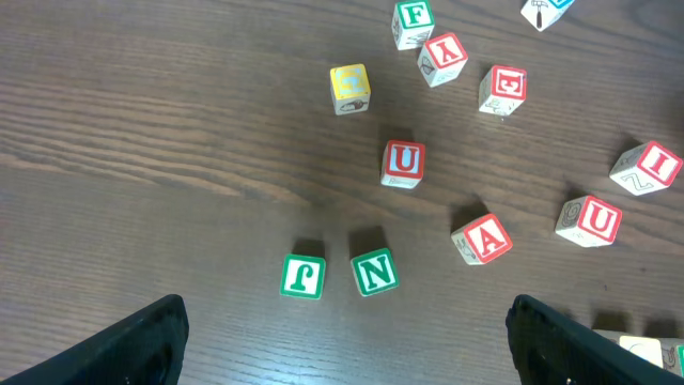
Q1. tool tip to the green-edged block at (374, 267), distance please
Use cm. Format: JSON
A1. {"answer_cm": 16.5}

